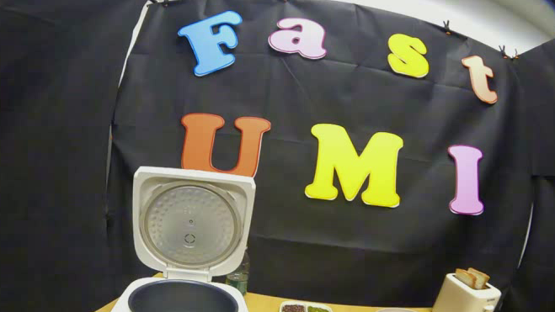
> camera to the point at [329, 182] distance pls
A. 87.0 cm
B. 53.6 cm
A
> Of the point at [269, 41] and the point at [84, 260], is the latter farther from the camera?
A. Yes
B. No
B
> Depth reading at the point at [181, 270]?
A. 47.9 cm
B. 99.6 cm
A
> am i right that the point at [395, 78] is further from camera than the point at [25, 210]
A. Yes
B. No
A
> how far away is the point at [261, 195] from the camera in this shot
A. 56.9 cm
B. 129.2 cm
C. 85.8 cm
C
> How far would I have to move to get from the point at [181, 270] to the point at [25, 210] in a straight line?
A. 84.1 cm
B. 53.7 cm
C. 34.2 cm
B
